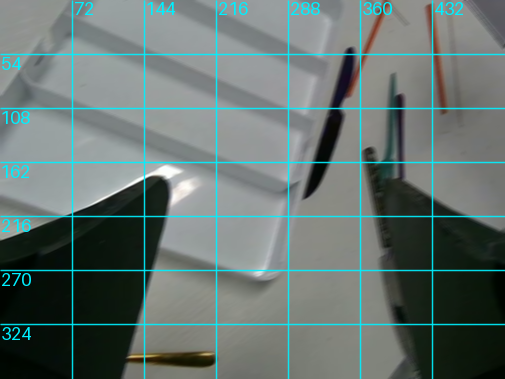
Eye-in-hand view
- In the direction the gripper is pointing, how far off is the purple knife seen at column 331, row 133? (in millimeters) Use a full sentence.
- For the fingertips to be even with the purple knife seen at column 331, row 133, the arm must advance 216 mm.
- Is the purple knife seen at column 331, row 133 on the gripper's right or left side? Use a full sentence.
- Relative to the end effector, the purple knife seen at column 331, row 133 falls on the right.
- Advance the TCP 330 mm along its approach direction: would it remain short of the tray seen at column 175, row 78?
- no
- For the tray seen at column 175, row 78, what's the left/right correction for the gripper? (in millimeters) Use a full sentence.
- The arm's lateral step to align the jaws with the tray seen at column 175, row 78 is 113 mm to the left.
